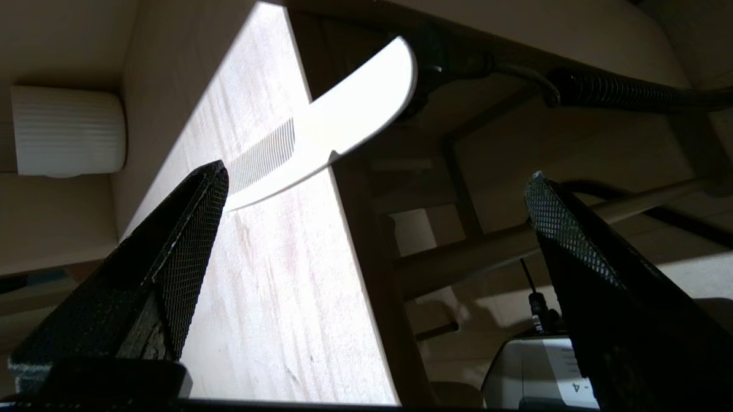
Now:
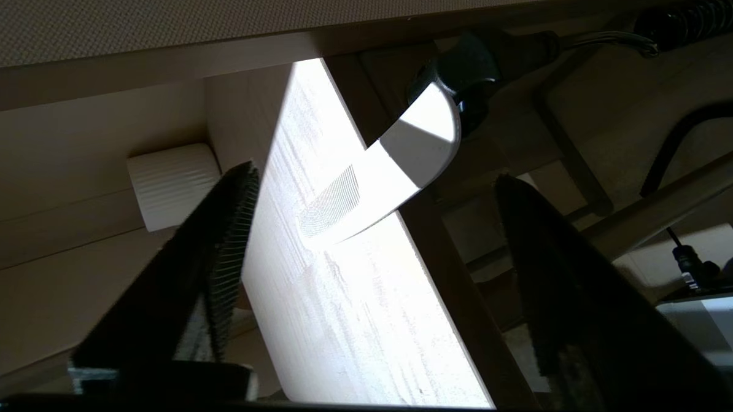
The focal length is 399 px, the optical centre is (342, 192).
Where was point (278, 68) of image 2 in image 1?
[231, 15]
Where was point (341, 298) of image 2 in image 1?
[242, 264]
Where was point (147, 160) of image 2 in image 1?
[39, 93]
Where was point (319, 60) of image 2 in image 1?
[282, 9]
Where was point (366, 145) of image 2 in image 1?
[312, 98]
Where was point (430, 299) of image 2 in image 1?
[344, 259]
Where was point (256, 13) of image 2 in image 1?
out of view
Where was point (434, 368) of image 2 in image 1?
[333, 332]
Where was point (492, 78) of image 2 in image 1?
[440, 68]
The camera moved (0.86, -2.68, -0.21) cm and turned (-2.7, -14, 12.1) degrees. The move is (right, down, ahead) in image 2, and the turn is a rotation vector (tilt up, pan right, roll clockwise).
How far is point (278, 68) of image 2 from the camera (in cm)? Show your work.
Same point in image 1: (231, 15)
Lens distortion: small
Corrected for the turn = (231, 15) rotated by (2.7, 14, -12.1) degrees = (294, 18)
Shift in y = 18 - 68 = -50 px
Pixels from centre = 18 - 192 = -174 px
Depth = (focal length * move down - pixels from centre * move ahead) / shift = (399 * (-2.68) - (-174) * (-0.21)) / (-50) = (-1069.32 - 36.54) / (-50) = -1105.86 / (-50) = 22.1 cm
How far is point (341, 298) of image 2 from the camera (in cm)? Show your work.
Same point in image 1: (242, 264)
Lens distortion: small
Corrected for the turn = (242, 264) rotated by (2.7, 14, -12.1) degrees = (356, 252)
Shift in y = 252 - 298 = -46 px
Pixels from centre = 252 - 192 = 60 px
Depth = (focal length * move down - pixels from centre * move ahead) / shift = (399 * (-2.68) - 60 * (-0.21)) / (-46) = (-1069.32 - (-12.6)) / (-46) = -1056.72 / (-46) = 23.0 cm
